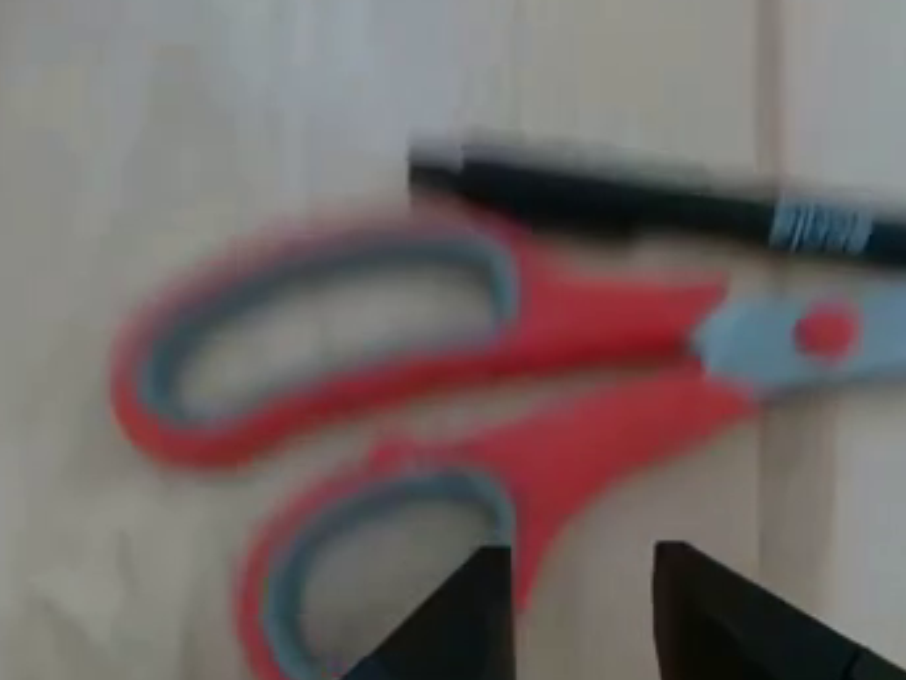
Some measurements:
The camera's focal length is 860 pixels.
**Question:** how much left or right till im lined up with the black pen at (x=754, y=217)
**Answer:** Right by 0.036 m

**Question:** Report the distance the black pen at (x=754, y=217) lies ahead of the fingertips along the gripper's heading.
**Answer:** 0.060 m

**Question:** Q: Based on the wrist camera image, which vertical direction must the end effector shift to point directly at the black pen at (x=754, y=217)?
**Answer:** Up

